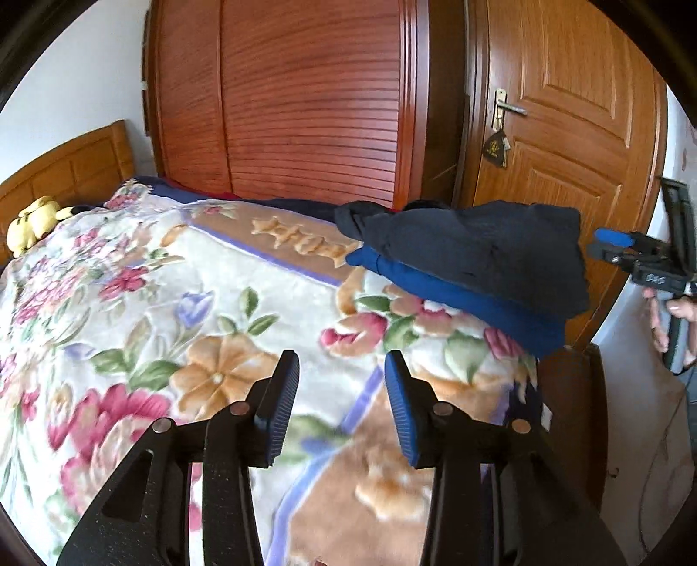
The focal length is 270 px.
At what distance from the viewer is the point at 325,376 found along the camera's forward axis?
0.317 meters

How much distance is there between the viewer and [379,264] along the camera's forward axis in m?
0.401

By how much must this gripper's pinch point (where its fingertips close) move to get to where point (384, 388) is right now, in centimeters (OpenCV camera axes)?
(5.0, 7.4, 16.0)

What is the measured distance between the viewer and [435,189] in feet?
2.148

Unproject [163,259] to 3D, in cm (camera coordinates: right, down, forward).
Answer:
(-40.5, -7.5, 51.6)

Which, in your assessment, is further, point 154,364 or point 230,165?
point 230,165

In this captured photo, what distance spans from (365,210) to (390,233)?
0.060 meters

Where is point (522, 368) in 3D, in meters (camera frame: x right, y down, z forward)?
(0.228, 0.096, 0.274)

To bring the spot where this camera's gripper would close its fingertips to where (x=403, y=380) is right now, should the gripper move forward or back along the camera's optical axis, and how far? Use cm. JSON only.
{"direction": "back", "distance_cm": 3.4}

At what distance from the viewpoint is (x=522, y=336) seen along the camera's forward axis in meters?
0.286

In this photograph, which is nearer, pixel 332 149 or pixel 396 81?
pixel 396 81

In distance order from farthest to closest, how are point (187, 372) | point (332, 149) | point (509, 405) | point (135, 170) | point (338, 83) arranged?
point (135, 170) > point (332, 149) > point (338, 83) > point (187, 372) > point (509, 405)

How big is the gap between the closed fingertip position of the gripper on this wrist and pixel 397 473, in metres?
0.169

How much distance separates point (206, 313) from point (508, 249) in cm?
45.1

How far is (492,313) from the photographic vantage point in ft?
0.990

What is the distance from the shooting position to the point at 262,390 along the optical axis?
89 millimetres

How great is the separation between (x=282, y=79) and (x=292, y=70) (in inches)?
1.68

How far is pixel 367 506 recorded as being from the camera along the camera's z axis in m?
0.189

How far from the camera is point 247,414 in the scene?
0.246ft

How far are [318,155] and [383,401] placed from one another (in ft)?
1.964

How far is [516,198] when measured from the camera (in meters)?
0.800

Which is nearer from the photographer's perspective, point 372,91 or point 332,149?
point 372,91

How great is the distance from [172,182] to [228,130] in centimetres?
53.3

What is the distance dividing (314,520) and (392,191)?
61.5cm

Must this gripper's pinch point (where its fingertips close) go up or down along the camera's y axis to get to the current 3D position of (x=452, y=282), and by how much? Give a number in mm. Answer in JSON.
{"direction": "up", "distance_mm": 47}

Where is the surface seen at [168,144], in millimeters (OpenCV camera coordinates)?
(-849, -730, 974)

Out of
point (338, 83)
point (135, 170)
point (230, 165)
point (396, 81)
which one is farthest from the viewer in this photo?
point (135, 170)
